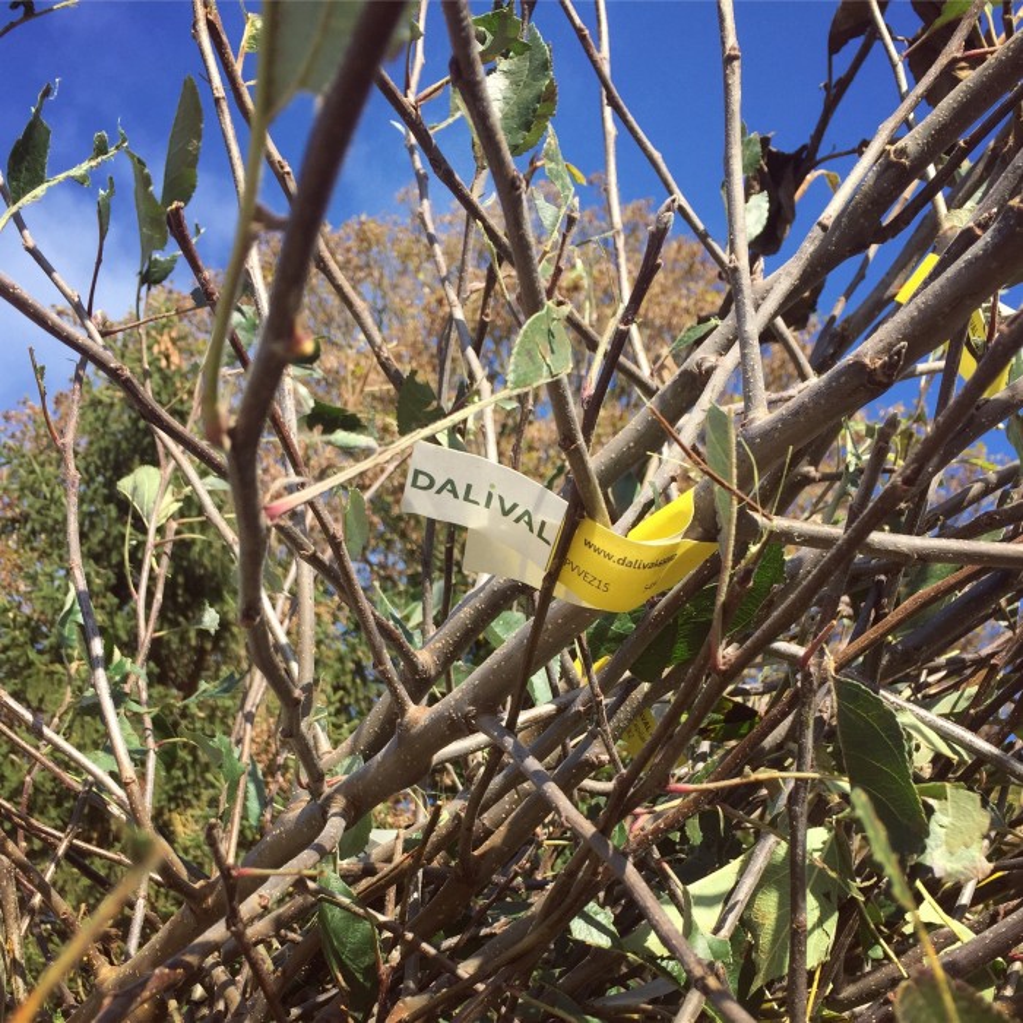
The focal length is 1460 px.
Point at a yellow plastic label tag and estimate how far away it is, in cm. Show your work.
Location: (534, 531)
Edges: (405, 484), (683, 577)
Apparent span = √((683 − 405)² + (577 − 484)²) = 293 px
Real span ≈ 10.8 cm
Depth = focal length × real span / apparent span = 1460 × 10.8 / 293 = 53.8 cm
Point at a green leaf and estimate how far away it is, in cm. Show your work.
Location: (880, 765)
Edges: (846, 678), (917, 854)
Apparent span = √((917 − 846)² + (854 − 678)²) = 190 px
Real span ≈ 6.7 cm
Depth = focal length × real span / apparent span = 1460 × 6.7 / 190 = 51.5 cm
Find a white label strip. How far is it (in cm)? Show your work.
Location: (485, 507)
Edges: (409, 462), (553, 548)
Apparent span = √((553 − 409)² + (548 − 462)²) = 168 px
Real span ≈ 6.2 cm
Depth = focal length × real span / apparent span = 1460 × 6.2 / 168 = 53.9 cm
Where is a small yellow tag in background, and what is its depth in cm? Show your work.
Location: (972, 328)
Edges: (915, 269), (1001, 388)
Apparent span = √((1001 − 915)² + (388 − 269)²) = 147 px
Real span ≈ 6.6 cm
Depth = focal length × real span / apparent span = 1460 × 6.6 / 147 = 65.6 cm
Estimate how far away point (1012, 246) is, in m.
0.468
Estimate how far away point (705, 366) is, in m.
0.628
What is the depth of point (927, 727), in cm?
58.6
